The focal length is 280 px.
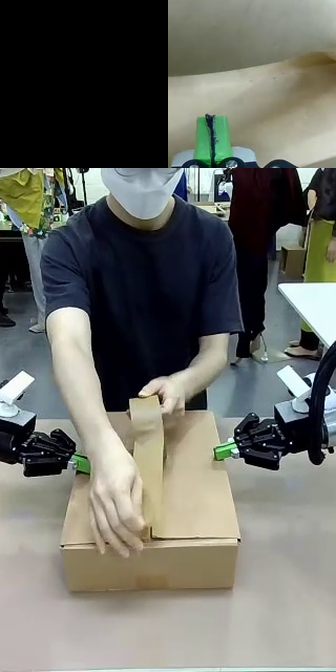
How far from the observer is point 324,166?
184mm

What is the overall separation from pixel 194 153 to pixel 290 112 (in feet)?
0.333

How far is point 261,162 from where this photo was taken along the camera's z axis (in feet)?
0.544

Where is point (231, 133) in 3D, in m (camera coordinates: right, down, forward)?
(-0.012, 0.032, 0.179)

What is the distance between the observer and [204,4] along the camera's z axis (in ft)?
0.331

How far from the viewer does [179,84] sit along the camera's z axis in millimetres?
203

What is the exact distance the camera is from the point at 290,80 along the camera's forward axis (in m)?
0.230

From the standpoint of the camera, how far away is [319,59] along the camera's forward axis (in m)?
0.257

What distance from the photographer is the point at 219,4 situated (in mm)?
106

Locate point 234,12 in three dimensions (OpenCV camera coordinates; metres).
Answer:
(-0.007, -0.029, 0.112)

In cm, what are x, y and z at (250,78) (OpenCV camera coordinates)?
(-0.1, -0.4, 22.3)

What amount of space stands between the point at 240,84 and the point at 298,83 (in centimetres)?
4.9

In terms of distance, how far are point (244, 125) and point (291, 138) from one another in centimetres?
3.2

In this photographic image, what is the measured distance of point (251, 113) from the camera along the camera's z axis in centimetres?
19.5

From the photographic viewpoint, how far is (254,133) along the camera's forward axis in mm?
182
